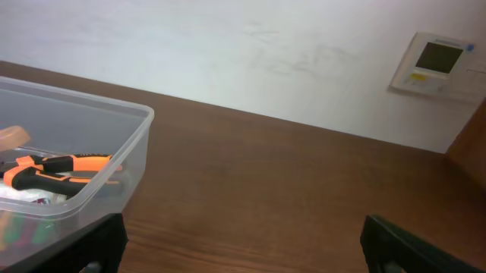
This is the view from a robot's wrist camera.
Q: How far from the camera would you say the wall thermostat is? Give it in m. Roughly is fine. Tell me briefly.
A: The camera is 0.53 m from the wall thermostat.
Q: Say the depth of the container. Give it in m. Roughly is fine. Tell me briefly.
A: I'd say 0.33 m.
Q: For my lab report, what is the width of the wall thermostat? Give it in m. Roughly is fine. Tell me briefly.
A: Approximately 0.14 m.
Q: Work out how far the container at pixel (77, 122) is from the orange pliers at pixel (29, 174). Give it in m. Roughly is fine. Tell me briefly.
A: It comes to 0.10 m.
